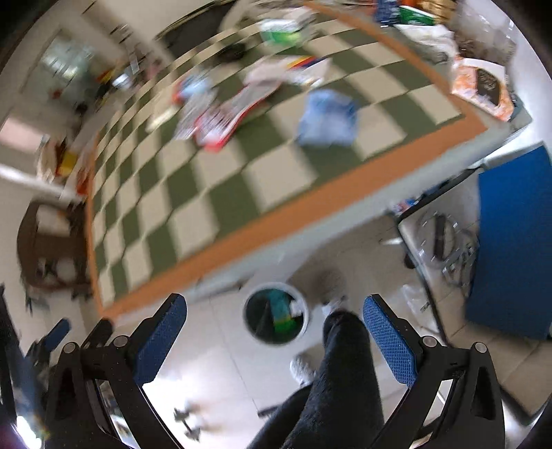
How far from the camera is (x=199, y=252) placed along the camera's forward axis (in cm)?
30.4

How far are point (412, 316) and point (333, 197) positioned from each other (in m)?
0.886

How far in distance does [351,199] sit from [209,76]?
0.428 meters

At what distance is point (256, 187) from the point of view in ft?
0.965

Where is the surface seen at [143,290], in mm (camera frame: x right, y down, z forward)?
(-245, 103, 328)

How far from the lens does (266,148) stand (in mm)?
300

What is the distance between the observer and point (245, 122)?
321 mm

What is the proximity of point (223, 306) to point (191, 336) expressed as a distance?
317 mm

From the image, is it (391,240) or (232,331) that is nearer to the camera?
(391,240)

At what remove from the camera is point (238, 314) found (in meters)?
1.026

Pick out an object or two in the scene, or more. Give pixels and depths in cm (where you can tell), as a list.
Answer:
- white bin (276, 318): 79.8 cm
- blue-seated chair (510, 241)
- green-and-cream checkered table (193, 214): 31.7 cm
- crumpled blue wrapper (327, 117): 24.6 cm
- red opened packet (224, 120): 33.1 cm

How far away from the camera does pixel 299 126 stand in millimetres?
289

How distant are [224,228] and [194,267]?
7.8cm

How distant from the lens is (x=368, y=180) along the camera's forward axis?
0.830 ft

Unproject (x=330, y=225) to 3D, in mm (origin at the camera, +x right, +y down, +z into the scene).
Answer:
(70, -12, 268)

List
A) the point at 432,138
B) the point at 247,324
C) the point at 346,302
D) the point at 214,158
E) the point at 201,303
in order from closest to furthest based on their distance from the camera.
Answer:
the point at 432,138 → the point at 214,158 → the point at 247,324 → the point at 346,302 → the point at 201,303

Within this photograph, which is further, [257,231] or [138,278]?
[138,278]

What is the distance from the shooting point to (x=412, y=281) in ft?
2.696
